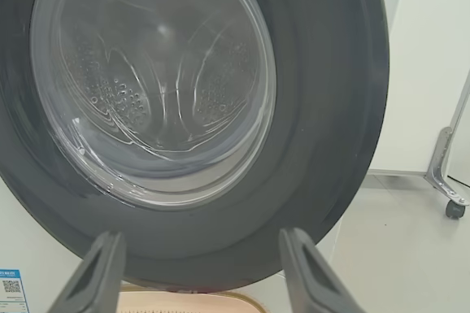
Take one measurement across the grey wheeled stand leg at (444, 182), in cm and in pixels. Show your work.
Real size ≈ 24.5 cm
Edges: (436, 141), (452, 218)
Size in pixels = √((452 - 436)² + (218 - 141)²) = 79 px
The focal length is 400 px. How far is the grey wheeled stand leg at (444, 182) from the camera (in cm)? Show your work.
Depth = focal length · real size / size in pixels = 400 · 24.5 / 79 = 124.1 cm
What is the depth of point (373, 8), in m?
0.300
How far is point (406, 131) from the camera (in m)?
1.237
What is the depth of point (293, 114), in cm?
36.6
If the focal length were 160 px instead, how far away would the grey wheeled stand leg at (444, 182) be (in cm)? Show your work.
Depth = focal length · real size / size in pixels = 160 · 24.5 / 79 = 49.6 cm
